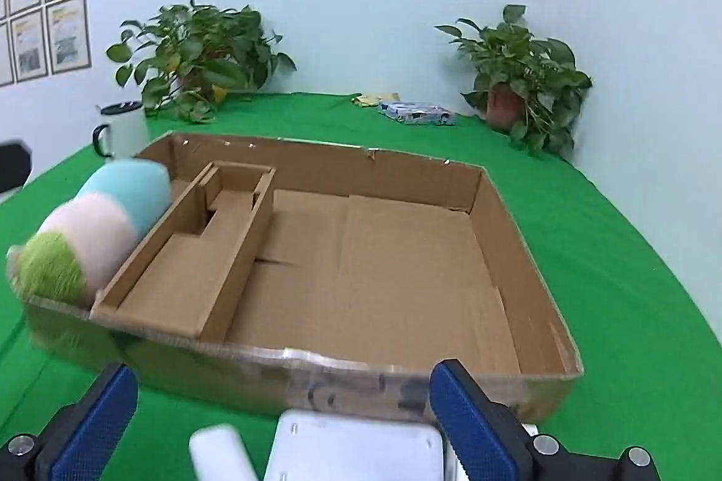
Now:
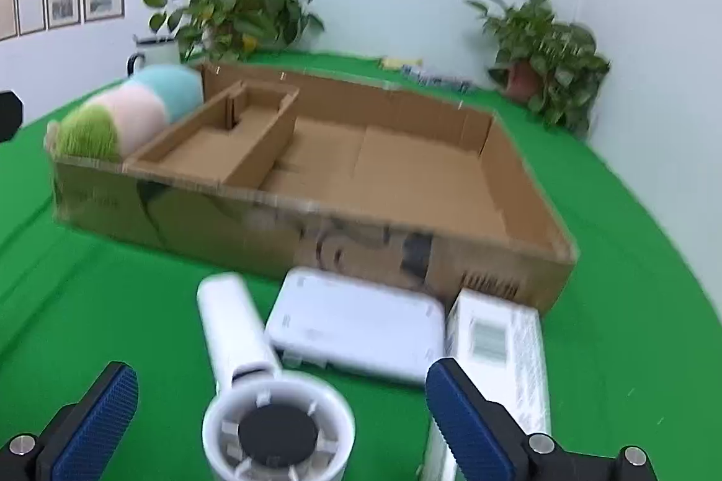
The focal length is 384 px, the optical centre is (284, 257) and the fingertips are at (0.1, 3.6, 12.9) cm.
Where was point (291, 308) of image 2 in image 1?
[287, 464]
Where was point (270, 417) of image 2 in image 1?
out of view
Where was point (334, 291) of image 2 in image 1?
[329, 434]
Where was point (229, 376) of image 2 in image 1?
out of view
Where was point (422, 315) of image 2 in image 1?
[421, 447]
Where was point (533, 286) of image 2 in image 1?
[535, 401]
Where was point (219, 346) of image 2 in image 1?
out of view
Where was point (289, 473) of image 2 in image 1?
out of view
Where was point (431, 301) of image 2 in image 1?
[430, 430]
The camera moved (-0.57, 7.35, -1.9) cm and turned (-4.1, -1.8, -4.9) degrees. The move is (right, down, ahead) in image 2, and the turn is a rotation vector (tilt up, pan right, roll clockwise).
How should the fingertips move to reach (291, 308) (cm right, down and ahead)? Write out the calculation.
Match in image 1: (287, 464)
Lens distortion: too large to triangulate
Depth: about 23.0 cm
Right of the camera = (x - centre x) * depth / focal length = (291 - 284) * 23.0 / 384 = 0.4 cm
Down from the camera = (y - centre y) * depth / focal length = (308 - 257) * 23.0 / 384 = 3.1 cm
Offset = (right, down, depth) - fingertips = (0.4, 3.1, 23.0) - (0.1, 3.6, 12.9) = (0.3, -0.5, 10.1) cm
Is that point where the fingertips would close? no
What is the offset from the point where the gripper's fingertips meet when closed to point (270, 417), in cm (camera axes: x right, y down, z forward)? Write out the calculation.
Match in image 1: out of view, so can't triangulate
Depth: about 13.7 cm
Right of the camera: about -0.5 cm
Down from the camera: about 6.1 cm
Offset = (right, down, depth) - fingertips = (-0.5, 6.1, 13.7) - (0.1, 3.6, 12.9) = (-0.6, 2.5, 0.8) cm
Is that point where the fingertips would close? no
